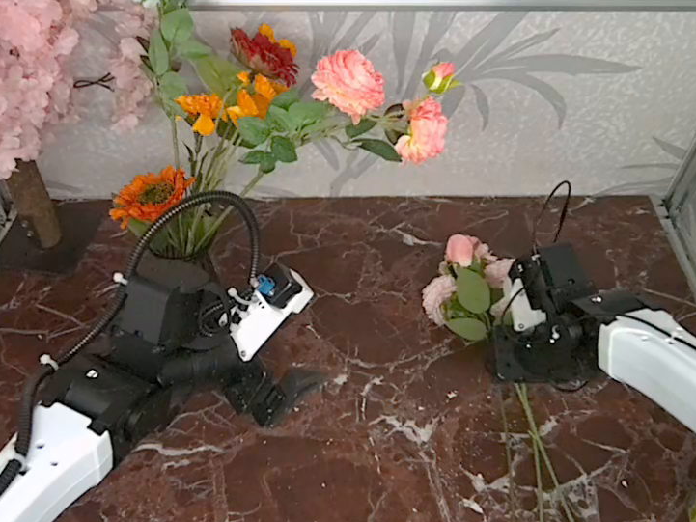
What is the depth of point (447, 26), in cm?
103.2
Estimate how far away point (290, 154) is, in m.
0.791
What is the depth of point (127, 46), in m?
0.898
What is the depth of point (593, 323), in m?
0.647
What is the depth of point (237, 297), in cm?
64.1
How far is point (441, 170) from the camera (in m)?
1.237
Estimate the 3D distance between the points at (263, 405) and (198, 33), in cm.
59.5
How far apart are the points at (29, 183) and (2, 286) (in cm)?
18.2
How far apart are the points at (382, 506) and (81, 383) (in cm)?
48.1
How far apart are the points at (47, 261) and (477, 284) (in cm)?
68.0
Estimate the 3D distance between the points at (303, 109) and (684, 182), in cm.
81.1
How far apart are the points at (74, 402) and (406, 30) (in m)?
0.735
